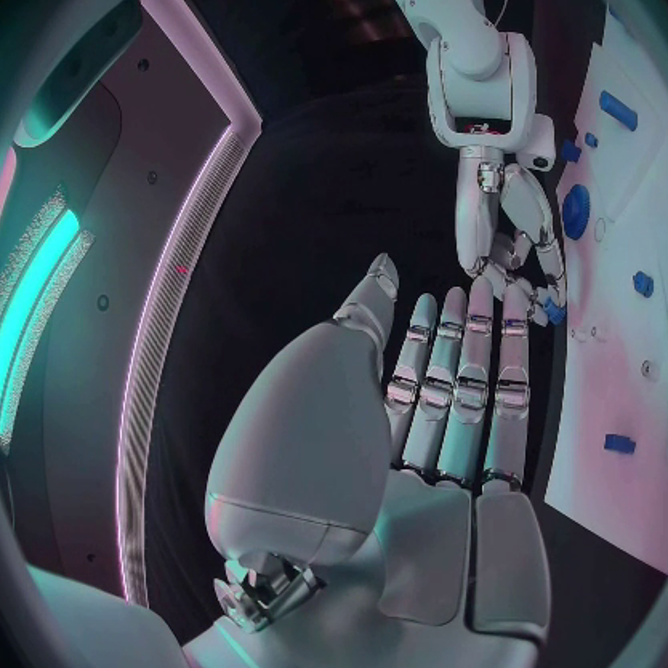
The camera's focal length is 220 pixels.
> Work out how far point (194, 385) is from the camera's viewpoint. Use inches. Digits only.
35.9
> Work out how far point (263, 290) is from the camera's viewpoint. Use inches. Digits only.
33.0
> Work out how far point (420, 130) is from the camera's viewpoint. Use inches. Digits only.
27.8
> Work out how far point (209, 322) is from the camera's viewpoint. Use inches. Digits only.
38.5
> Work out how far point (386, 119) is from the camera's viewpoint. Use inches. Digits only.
31.8
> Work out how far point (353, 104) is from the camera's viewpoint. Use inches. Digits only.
38.1
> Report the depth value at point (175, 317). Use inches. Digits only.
46.0
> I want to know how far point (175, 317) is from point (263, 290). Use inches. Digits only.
30.7
